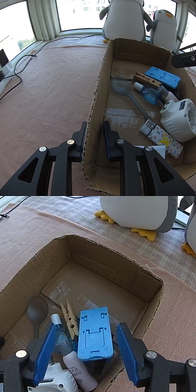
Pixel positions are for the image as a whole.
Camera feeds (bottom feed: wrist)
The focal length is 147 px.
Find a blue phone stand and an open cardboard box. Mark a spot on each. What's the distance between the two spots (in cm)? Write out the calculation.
Blue phone stand: at (96, 337), depth ≈ 15.8 cm
Open cardboard box: at (9, 289), depth ≈ 18.2 cm
Gap in the image plane ≈ 12.7 cm
Depth gap = 18.2 - 15.8 = 2.4 cm
Total distance = sqrt(gap in the image plane^2 + depth gap^2) = sqrt(12.7^2 + 2.4^2) = 12.9 cm
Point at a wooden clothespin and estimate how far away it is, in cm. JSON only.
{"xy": [69, 319], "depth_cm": 19.4}
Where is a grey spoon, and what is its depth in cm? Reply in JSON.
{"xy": [38, 310], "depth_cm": 20.7}
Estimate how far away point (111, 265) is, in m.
0.206
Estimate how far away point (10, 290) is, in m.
0.184
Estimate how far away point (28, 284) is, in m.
0.207
